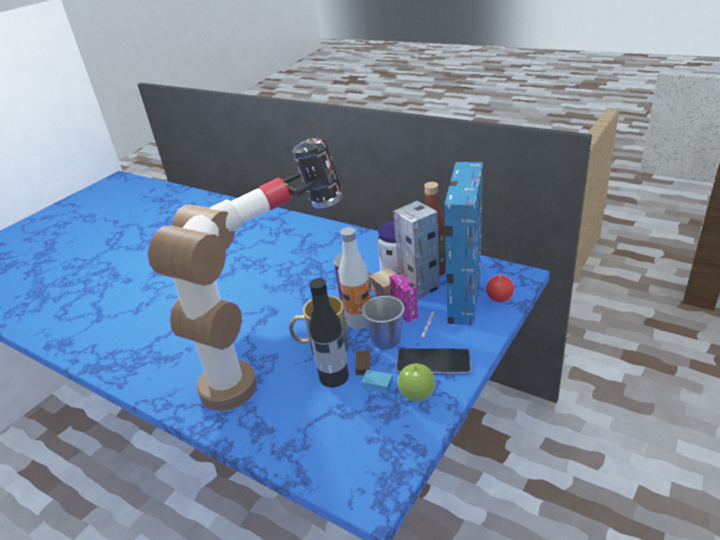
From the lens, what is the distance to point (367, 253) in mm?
1529

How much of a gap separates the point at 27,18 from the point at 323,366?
1495mm

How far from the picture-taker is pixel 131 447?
1.903 meters

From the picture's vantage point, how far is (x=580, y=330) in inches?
84.37

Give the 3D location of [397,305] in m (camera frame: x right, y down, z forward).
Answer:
(0.078, 0.074, 1.219)

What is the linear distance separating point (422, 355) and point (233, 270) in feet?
1.960

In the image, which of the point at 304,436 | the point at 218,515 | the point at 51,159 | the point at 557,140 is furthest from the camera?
the point at 51,159

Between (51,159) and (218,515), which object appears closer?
(218,515)

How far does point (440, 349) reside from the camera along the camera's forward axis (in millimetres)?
1188

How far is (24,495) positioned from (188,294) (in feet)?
4.144

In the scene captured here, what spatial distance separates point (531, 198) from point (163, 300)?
0.977 m

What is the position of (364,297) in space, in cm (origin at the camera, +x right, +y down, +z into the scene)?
(0.9, 5.8, 123.9)

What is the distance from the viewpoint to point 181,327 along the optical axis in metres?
1.036

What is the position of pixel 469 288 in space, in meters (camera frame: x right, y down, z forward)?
(0.224, 0.038, 1.197)

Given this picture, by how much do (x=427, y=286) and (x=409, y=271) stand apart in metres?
0.061

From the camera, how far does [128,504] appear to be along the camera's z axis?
5.662 ft

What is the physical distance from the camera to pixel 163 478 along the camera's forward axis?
5.873ft

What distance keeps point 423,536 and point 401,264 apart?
75.4 cm

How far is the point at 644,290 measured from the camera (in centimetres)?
229.6

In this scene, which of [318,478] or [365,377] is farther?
[365,377]

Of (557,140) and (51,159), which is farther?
(51,159)

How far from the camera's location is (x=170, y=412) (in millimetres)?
1131

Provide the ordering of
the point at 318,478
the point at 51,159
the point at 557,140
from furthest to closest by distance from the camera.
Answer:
the point at 51,159 → the point at 557,140 → the point at 318,478
